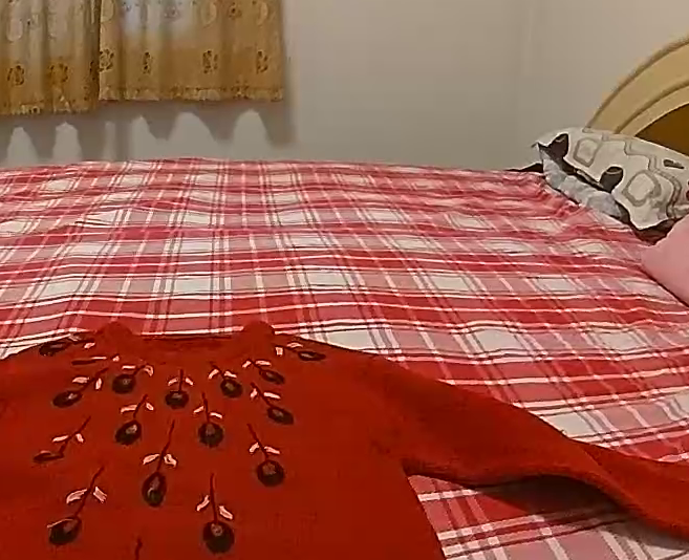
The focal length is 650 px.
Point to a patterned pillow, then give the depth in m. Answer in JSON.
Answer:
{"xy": [627, 177], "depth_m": 1.127}

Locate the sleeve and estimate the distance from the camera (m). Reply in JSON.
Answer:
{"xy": [669, 492], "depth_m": 0.409}

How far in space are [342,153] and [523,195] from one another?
3.427ft

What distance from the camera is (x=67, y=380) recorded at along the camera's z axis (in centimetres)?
47.2

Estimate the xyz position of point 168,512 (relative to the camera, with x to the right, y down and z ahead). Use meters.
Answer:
(-0.105, 0.139, 0.359)

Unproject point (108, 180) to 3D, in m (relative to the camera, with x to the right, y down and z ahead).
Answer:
(-0.443, -0.201, 1.170)

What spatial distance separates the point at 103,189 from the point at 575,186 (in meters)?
0.938

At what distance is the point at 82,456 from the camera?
39.1cm

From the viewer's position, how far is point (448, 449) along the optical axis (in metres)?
0.451

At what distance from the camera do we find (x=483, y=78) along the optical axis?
2.201m

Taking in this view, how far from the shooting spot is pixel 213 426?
1.457ft

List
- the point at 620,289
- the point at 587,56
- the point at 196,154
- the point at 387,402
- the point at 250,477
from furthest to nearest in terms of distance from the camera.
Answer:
1. the point at 196,154
2. the point at 587,56
3. the point at 620,289
4. the point at 387,402
5. the point at 250,477

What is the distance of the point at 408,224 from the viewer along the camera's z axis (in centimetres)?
98.4

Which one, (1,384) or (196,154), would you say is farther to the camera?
(196,154)

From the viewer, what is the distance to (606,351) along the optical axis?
0.623 meters

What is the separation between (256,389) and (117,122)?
71.54 inches

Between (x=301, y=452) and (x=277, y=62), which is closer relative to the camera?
(x=301, y=452)

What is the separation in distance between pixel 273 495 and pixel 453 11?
207.8 cm

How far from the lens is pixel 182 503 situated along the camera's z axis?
36.8 centimetres
